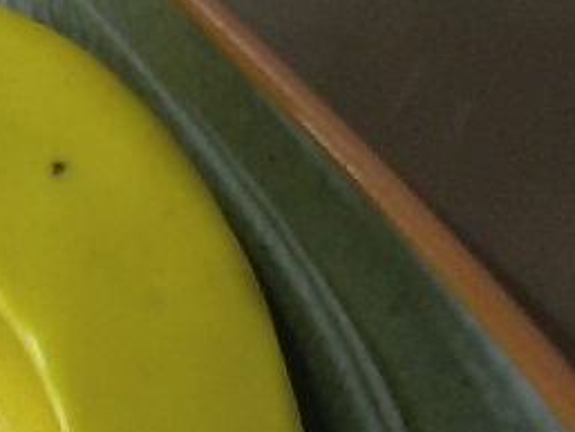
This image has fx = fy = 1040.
* **the spot at pixel (3, 236) camera range:** 121 mm
* **the spot at pixel (14, 276) depth value:** 119 mm
* **the spot at pixel (271, 401) depth value:** 118 mm
* **point-to-point distance the spot at pixel (271, 401)–the spot at pixel (39, 115):** 44 mm
